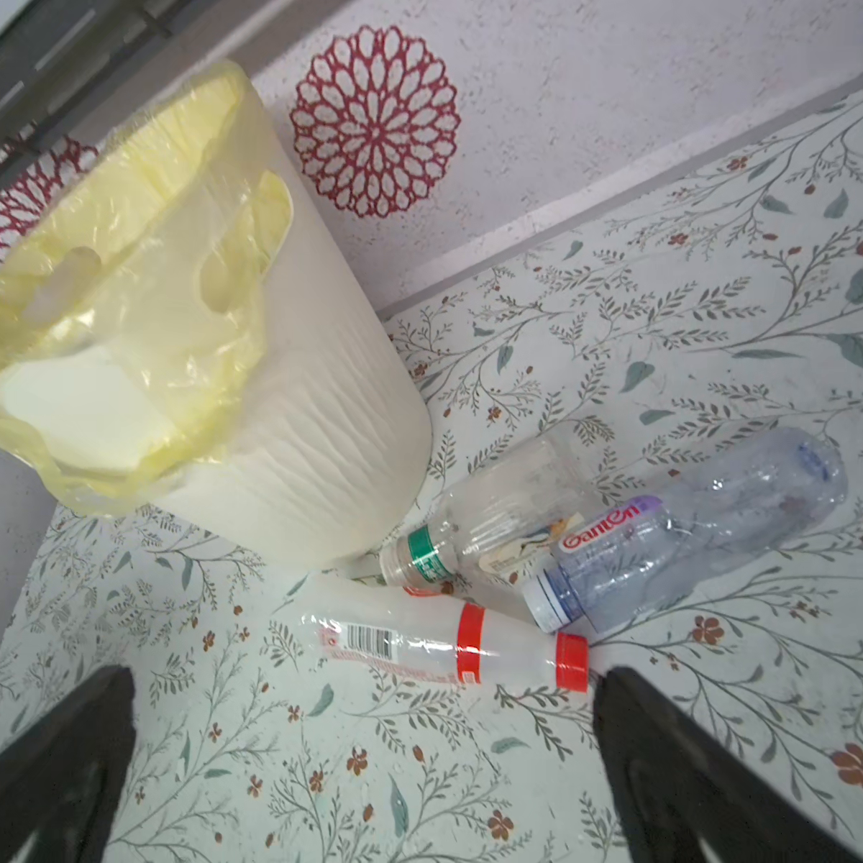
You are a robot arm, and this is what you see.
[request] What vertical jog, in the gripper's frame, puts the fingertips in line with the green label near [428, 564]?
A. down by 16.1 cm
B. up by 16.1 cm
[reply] A
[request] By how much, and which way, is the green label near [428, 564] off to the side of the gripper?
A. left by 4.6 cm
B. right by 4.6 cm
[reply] B
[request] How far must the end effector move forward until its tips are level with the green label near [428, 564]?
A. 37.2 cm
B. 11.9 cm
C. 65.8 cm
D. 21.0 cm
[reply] D
